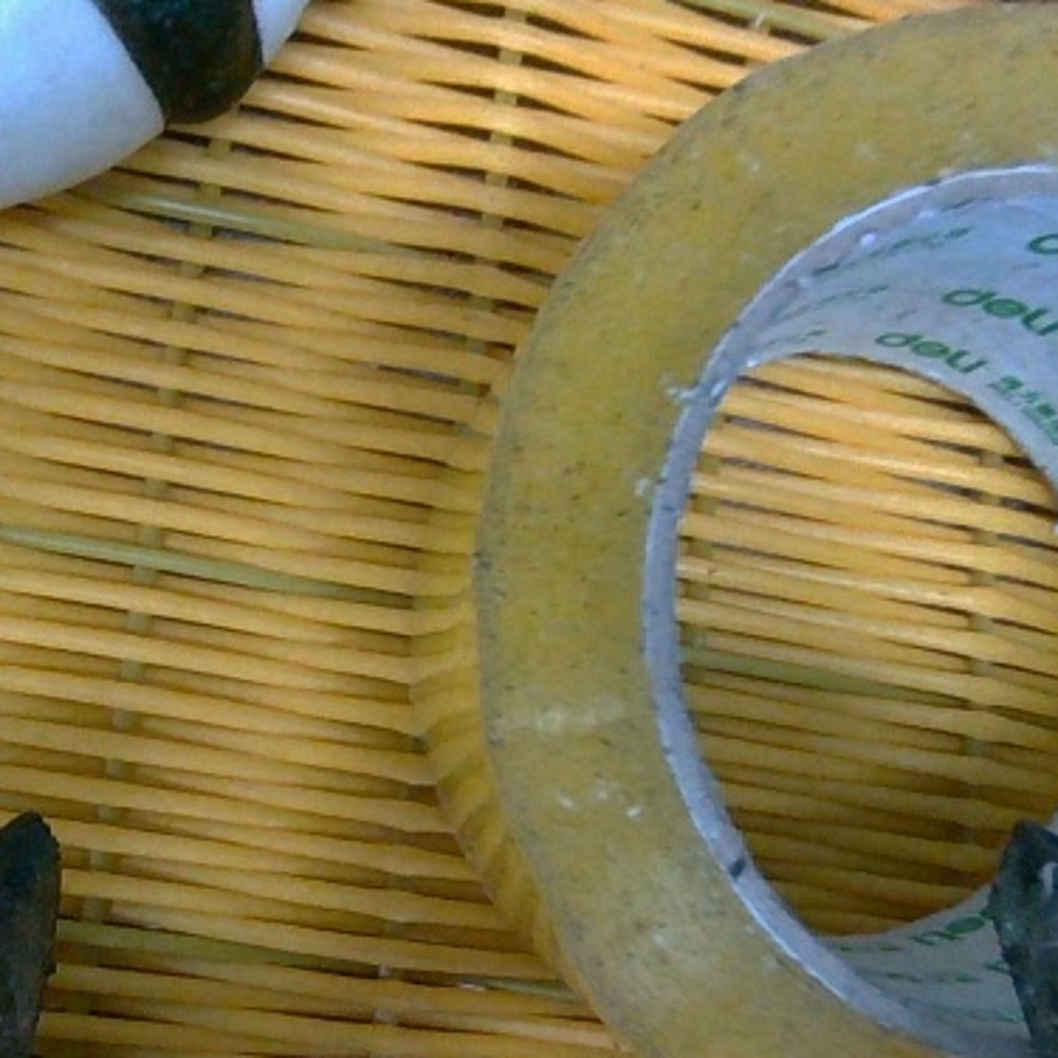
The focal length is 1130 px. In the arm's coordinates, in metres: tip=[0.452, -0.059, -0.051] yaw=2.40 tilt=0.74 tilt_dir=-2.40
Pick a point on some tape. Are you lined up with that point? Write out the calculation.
Tape: pixel (1045, 213)
Going straight down, the gripper lands at: (527, 858)
Error right in the image ≈ 0.045 m
Error up in the image ≈ 0.059 m
Image right, in the arm's axes = (cos(yaw), sin(yaw)) = (cos(2.40), sin(2.40)) = (-0.737, 0.675)
Image up, in the arm's axes = (-sin(yaw), cos(yaw)) = (-0.675, -0.737)
Move = error right × image right + error up × image up = 0.045 × (-0.737, 0.675) + 0.059 × (-0.675, -0.737) = (-0.073, -0.013) m
Goal = tip + move = (0.452, -0.059) + (-0.073, -0.013) = (0.379, -0.072) m
Length of the move = √((-0.073)² + (-0.013)²) = 0.074 m
Lined up (within 0.02 m)? 0.074 ≥ 0.02, so no
